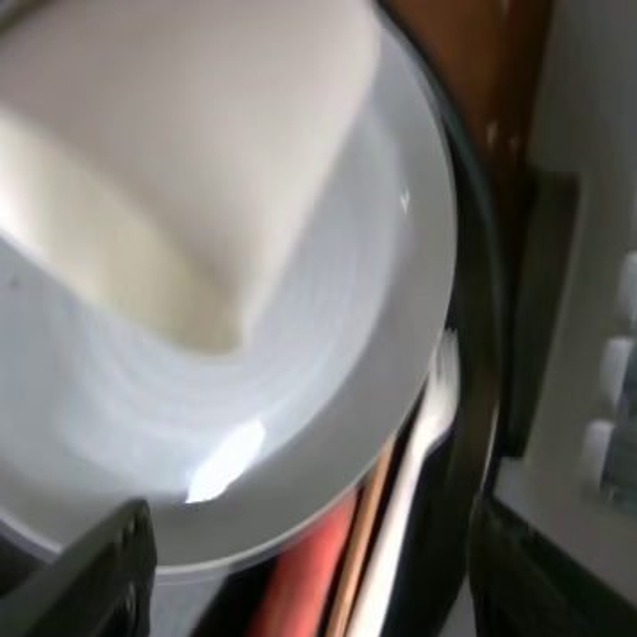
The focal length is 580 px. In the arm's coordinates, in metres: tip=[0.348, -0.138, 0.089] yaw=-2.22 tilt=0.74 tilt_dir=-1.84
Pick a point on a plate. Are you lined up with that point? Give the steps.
Plate: at (34, 366)
Going straight down, the gripper lands at: (95, 384)
Error right in the picture: about -0.017 m
Error up in the picture: about 0.009 m
Picture right, in the arm's axes = (cos(yaw), sin(yaw)) = (cos(-2.22), sin(-2.22)) = (-0.605, -0.797)
Picture up, in the arm's axes = (-sin(yaw), cos(yaw)) = (0.797, -0.605)
Move = error right * picture right + error up * picture up = -0.017 * (-0.605, -0.797) + 0.009 * (0.797, -0.605) = (0.017, 0.008) m
New position = tip + move = (0.348, -0.138) + (0.017, 0.008) = (0.365, -0.130) m
Distance to move = sqrt(0.017^2 + 0.008^2) = 0.019 m
Lined up (within 0.02 m)? 0.019 < 0.02, so yes
